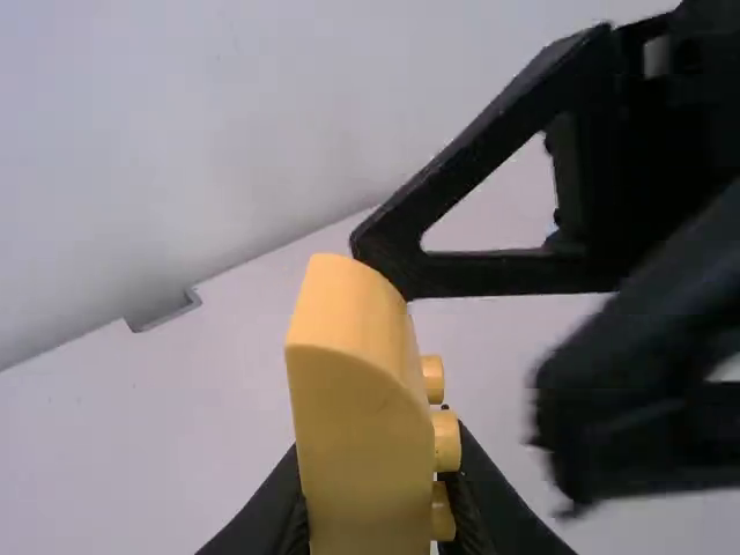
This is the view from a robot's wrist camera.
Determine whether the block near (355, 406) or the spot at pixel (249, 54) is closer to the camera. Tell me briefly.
That would be the block near (355, 406).
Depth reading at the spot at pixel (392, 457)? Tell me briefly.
Depth: 63 millimeters.
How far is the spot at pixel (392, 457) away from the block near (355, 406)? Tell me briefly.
It's about 9 millimeters.
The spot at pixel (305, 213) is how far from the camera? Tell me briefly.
Roughly 528 millimeters.
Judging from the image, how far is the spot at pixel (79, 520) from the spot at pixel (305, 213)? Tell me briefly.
It comes to 353 millimeters.
